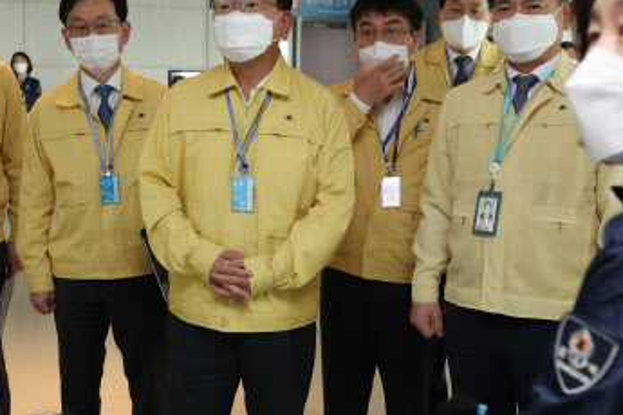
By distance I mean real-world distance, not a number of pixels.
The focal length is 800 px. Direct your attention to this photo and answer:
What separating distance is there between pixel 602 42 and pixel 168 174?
1.47m

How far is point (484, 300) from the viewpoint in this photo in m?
2.09

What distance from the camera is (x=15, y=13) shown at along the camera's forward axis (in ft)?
31.8

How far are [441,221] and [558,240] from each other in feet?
1.29

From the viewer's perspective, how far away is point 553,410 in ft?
2.62

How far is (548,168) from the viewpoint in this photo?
6.71ft

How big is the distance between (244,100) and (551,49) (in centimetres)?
87

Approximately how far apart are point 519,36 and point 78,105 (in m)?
1.43

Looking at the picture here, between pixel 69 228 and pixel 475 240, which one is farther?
pixel 69 228

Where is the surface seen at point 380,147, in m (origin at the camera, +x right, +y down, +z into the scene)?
(0.23, -0.20, 2.68)

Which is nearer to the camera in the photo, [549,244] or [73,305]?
[549,244]

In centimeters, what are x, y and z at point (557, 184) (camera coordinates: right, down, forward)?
(61, -6, 203)

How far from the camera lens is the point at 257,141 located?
216 cm

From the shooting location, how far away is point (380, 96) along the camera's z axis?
2619mm

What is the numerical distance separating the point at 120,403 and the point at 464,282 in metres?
1.98

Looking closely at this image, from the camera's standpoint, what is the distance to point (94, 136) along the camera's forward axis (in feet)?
8.59

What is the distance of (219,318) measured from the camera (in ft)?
6.92

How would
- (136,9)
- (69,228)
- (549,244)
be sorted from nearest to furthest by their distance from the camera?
(549,244), (69,228), (136,9)

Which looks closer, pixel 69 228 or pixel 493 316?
pixel 493 316

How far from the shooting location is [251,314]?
6.91ft

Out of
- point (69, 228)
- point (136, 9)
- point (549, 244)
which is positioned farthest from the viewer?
point (136, 9)

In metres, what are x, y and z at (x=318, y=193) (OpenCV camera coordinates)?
(0.02, -0.04, 2.22)

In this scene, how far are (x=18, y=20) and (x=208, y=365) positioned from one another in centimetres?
873
